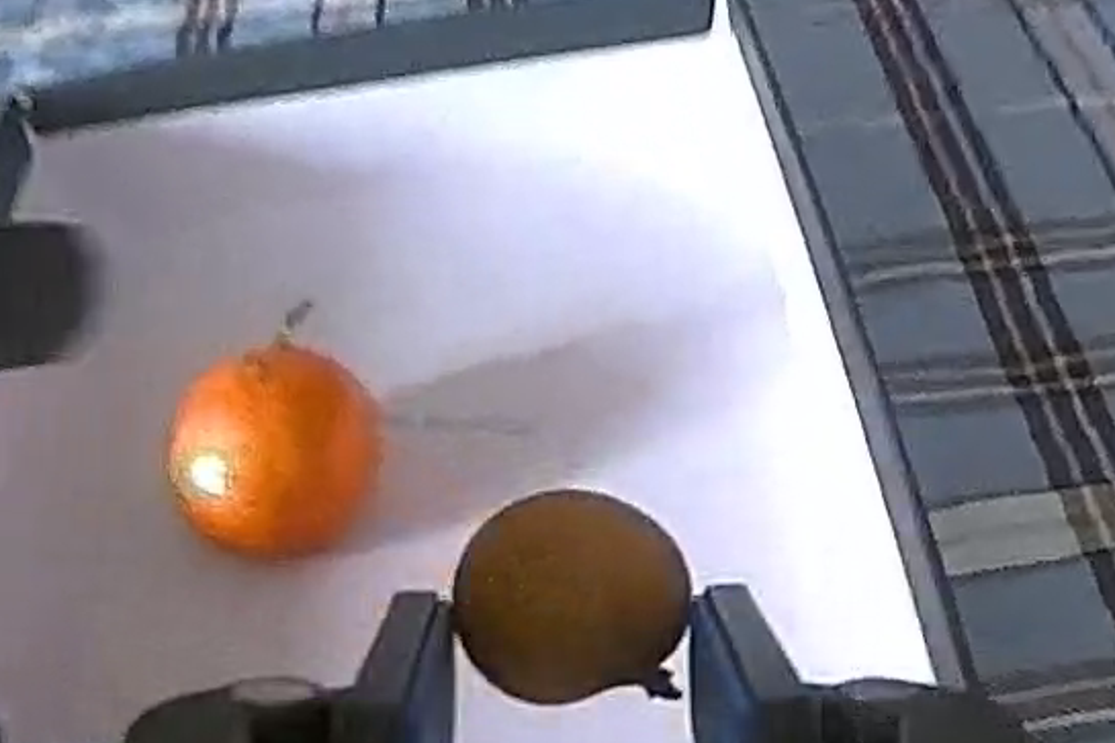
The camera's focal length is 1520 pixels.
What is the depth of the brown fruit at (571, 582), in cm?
15.0
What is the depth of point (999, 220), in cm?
32.6
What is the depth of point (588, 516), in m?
0.146
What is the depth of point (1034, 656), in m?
0.236
